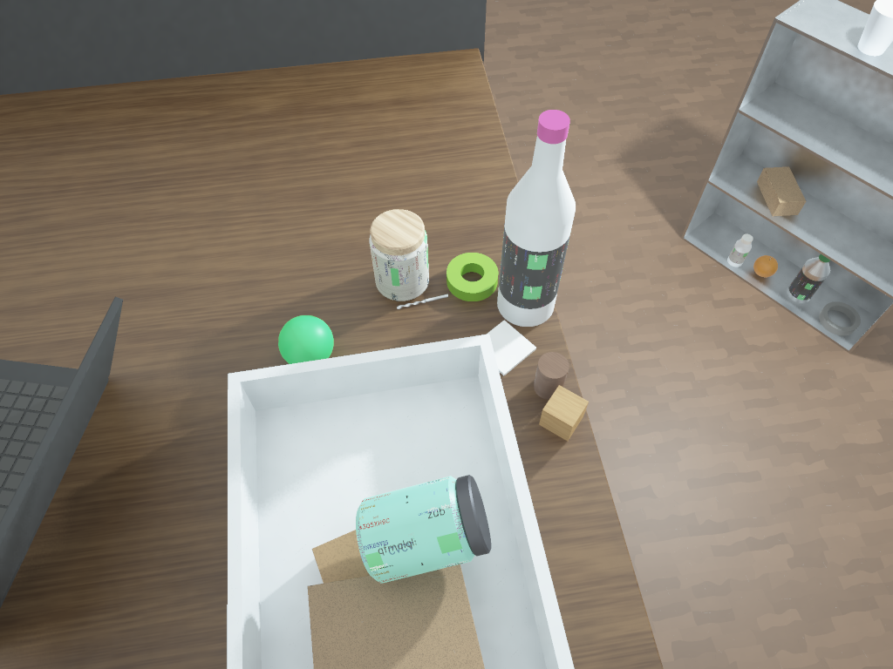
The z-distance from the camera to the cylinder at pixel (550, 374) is 78 centimeters.
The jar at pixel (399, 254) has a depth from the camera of 82 centimeters.
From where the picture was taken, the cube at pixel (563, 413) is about 77 centimeters away.
